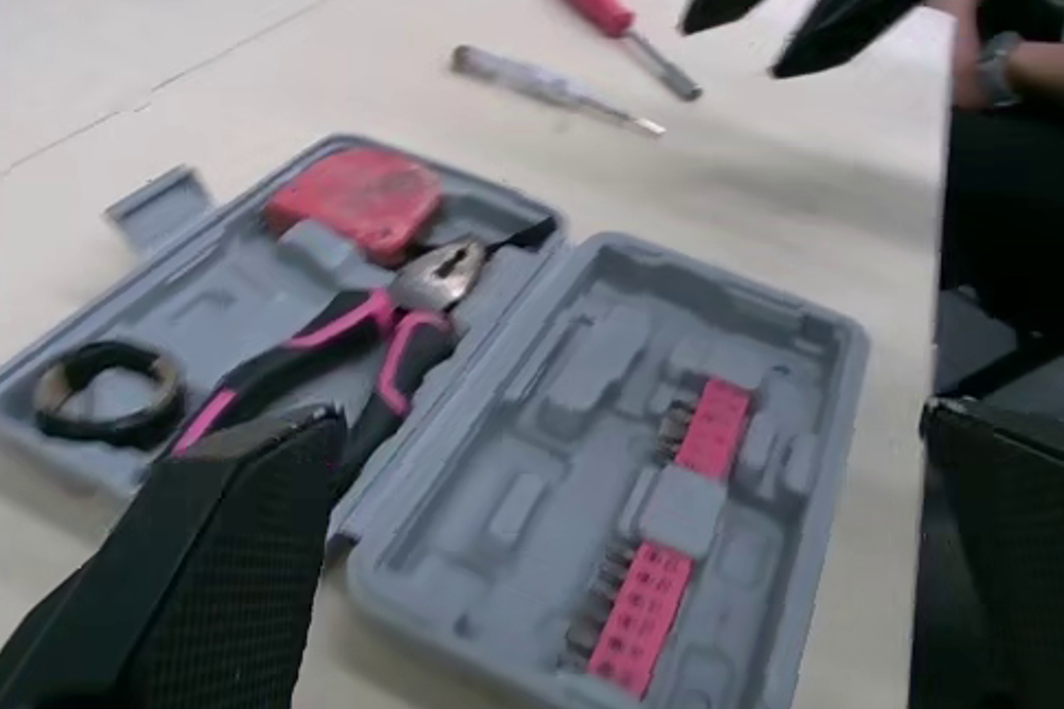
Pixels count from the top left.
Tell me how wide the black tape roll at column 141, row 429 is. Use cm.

About 4.3 cm.

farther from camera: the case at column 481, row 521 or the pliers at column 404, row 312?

Probably the pliers.

